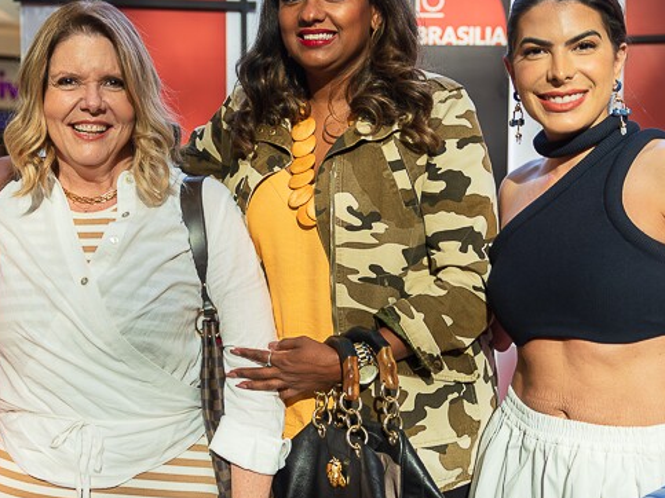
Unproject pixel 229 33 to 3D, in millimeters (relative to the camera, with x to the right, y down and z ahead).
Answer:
(-572, -1179, 5499)

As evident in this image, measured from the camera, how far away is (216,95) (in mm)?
5539

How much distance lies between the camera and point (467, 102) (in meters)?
1.97

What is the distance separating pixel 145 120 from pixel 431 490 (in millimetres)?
843

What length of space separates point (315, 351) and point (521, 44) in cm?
69

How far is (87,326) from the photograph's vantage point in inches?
65.3

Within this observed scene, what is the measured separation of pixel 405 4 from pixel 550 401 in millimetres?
821

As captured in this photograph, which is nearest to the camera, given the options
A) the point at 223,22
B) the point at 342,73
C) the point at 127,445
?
the point at 127,445

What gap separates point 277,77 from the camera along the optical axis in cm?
210

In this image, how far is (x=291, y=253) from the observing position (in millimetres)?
1944

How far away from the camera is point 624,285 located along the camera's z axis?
1.77m

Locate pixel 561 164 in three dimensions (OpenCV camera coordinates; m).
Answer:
(0.43, -0.16, 1.96)

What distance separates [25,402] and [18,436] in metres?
0.06

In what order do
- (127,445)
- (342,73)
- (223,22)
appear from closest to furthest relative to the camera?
(127,445) → (342,73) → (223,22)

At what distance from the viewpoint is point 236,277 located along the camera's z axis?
1.75 m

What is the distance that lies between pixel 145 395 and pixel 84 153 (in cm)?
44

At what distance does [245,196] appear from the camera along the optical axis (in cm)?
199

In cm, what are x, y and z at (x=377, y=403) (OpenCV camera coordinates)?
(8, 28, 181)

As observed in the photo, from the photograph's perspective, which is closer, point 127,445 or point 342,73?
point 127,445

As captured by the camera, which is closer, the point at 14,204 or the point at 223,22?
the point at 14,204

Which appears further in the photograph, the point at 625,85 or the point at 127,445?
the point at 625,85

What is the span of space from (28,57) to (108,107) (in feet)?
0.59

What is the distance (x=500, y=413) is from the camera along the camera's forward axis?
201 centimetres
